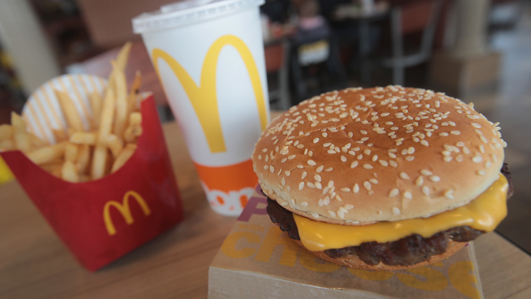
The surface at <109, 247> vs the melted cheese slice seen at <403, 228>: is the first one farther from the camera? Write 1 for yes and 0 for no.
1
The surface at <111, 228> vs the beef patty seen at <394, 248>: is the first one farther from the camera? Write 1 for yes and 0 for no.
1
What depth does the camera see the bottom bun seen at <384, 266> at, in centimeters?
Around 15.0 cm
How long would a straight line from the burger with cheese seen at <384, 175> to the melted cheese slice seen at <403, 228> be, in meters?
Around 0.023 m
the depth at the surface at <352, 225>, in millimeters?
Around 144 mm
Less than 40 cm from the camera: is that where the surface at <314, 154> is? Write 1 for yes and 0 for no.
1
